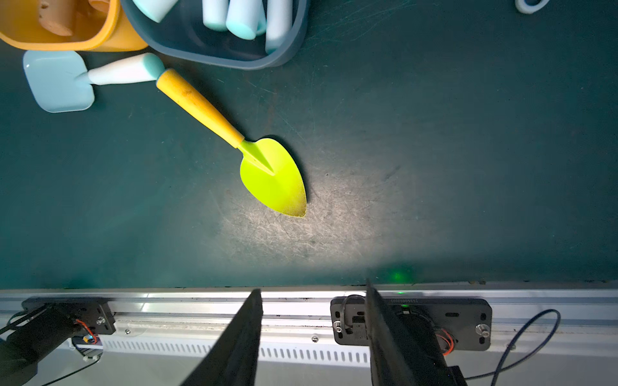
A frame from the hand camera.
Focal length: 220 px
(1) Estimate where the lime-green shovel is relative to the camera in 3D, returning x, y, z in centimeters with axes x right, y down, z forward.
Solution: [-4.6, -0.6, 27.1]
